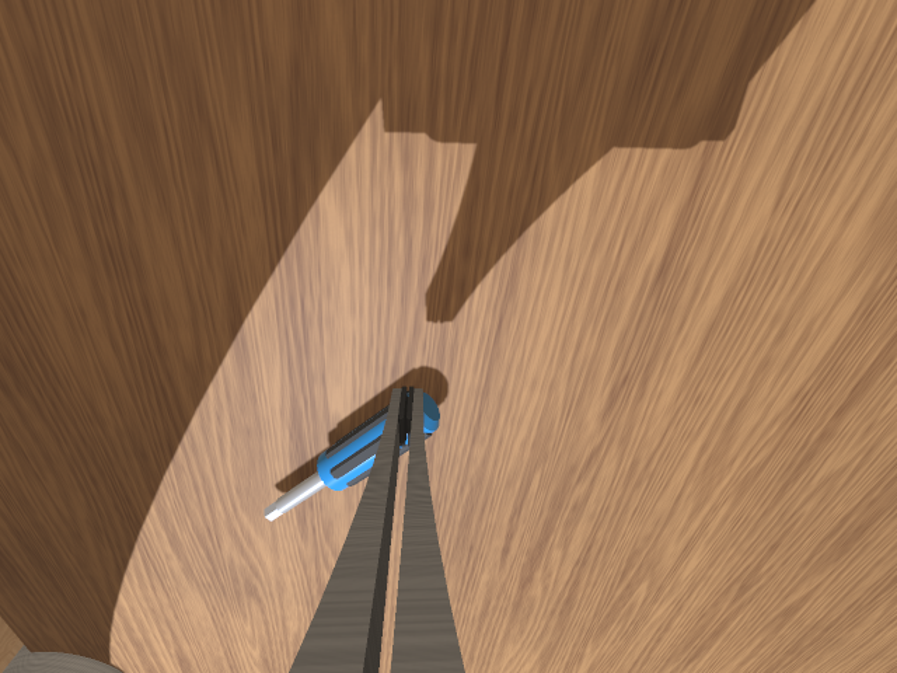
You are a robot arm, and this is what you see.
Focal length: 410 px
The remaining forward travel before the fingers are even with the screwdriver is 1.5 cm.
In the pointing direction, the distance still to close between the jaws and the spot at pixel (138, 609) is 4.7 cm.
Depth aside, aligning with the screwdriver needs a move of 2.8 cm to the left and 4.2 cm down.
As shown by the wrist cam, the gripper reaches the spot at pixel (138, 609) in aim by moving down.
